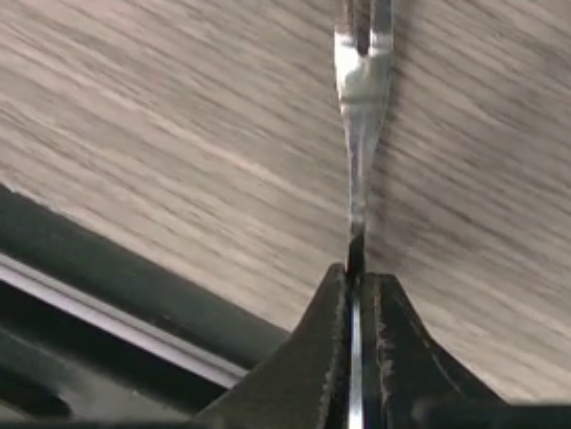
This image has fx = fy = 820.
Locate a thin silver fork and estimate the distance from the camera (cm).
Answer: x=360, y=84, 13.8 cm
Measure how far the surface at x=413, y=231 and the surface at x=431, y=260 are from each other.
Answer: 0.7 cm
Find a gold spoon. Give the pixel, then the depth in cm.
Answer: no gold spoon in this image
